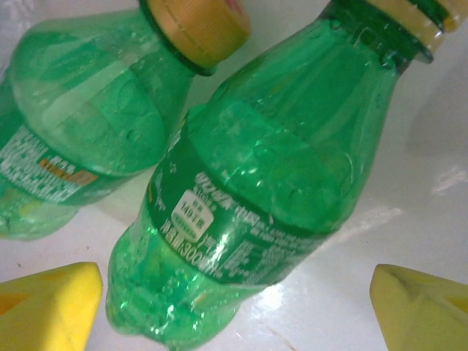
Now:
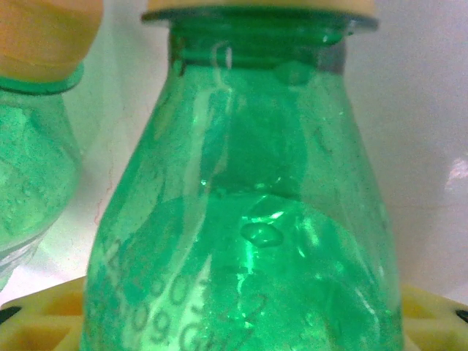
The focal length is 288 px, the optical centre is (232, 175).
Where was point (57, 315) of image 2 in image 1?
on the gripper
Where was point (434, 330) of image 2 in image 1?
on the gripper
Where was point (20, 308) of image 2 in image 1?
on the gripper
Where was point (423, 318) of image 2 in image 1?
on the gripper
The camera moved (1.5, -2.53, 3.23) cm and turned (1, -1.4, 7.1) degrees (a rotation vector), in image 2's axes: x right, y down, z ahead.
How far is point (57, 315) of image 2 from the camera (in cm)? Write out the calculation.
In image 1: it moves with the camera, so can't triangulate
Depth by eye ≈ 6.2 cm
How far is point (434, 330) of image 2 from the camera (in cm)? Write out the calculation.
In image 1: it moves with the camera, so can't triangulate
Depth by eye ≈ 5.8 cm
